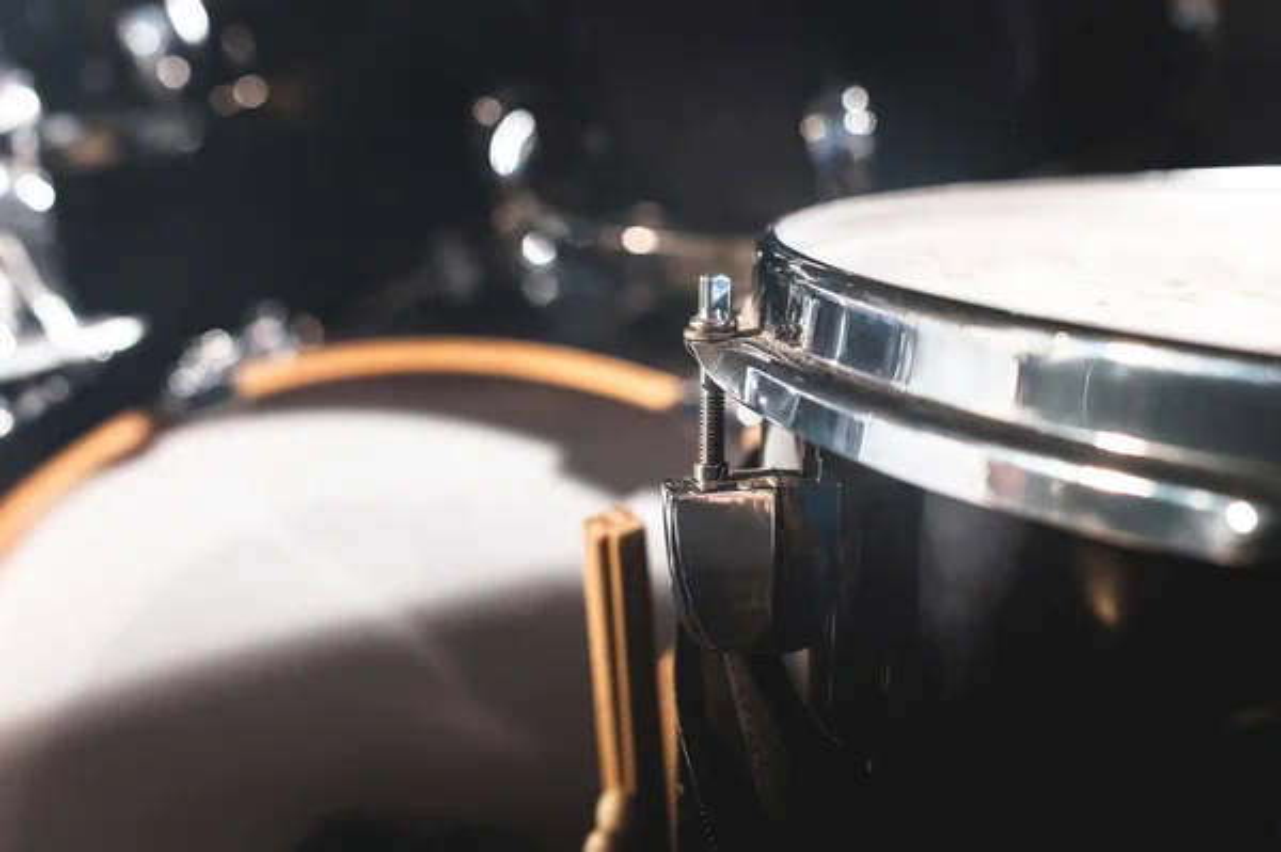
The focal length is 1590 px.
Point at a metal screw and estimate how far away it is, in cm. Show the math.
Pixel: (707, 389)
Edges: (709, 483), (714, 276)
Size in the image = √((714 - 709)² + (483 - 276)²) = 207 px
Physical size ≈ 4.5 cm
Depth = focal length · physical size / size in the image = 1590 · 4.5 / 207 = 34.6 cm
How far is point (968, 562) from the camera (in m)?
0.306
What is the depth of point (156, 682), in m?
0.498
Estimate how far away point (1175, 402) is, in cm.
27.0
